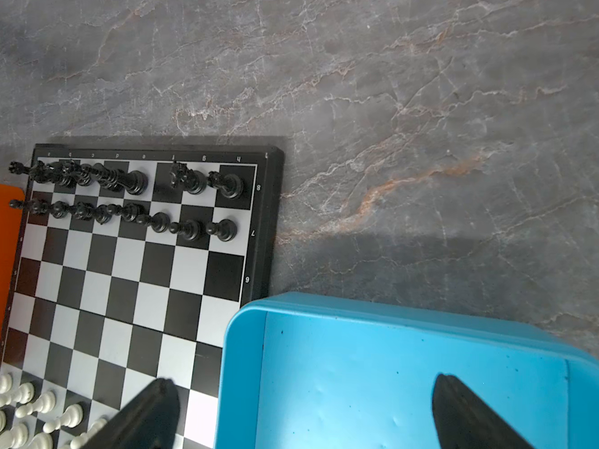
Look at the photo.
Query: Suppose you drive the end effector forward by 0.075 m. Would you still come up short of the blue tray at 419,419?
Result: No
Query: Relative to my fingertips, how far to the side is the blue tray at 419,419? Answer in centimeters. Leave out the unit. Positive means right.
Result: +7.3
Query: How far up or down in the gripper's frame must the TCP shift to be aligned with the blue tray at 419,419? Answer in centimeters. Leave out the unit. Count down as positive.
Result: +9.8
